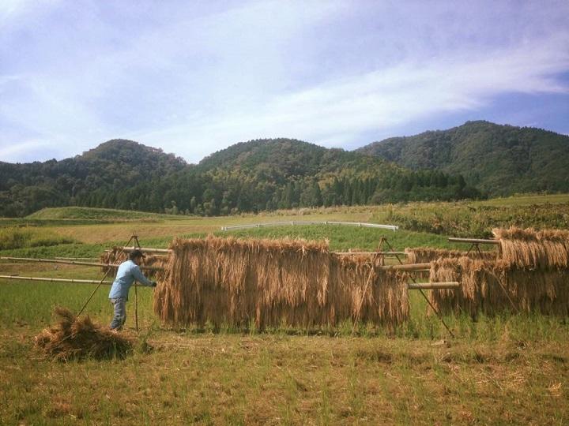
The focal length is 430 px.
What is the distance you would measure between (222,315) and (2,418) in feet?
17.6

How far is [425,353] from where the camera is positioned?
7.80m

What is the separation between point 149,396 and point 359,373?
323 centimetres

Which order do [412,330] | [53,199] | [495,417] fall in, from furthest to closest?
[53,199] → [412,330] → [495,417]

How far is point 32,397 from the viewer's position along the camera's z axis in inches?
229

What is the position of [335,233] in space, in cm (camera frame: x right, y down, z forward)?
(389, 154, 3275)

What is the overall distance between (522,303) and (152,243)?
2928cm

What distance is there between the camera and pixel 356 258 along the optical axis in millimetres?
10133

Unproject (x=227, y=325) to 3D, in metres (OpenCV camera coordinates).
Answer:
(-1.34, 2.66, 10.16)

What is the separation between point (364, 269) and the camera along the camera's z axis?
1005cm

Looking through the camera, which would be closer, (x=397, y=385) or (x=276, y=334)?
(x=397, y=385)

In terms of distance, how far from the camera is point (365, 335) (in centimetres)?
945

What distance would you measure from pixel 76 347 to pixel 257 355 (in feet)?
10.6

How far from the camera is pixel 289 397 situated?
5.98m

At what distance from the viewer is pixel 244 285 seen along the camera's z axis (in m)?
10.2

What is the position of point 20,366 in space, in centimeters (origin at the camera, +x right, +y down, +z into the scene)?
(-443, 257, 719)

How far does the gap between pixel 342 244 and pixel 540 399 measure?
81.1 ft

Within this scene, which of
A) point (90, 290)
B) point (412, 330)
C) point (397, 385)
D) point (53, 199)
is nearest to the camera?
point (397, 385)

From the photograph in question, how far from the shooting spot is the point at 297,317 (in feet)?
32.9

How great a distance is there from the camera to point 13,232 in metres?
37.5

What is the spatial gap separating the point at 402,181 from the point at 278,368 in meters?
74.5

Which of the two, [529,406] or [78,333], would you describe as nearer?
[529,406]

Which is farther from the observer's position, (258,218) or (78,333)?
(258,218)
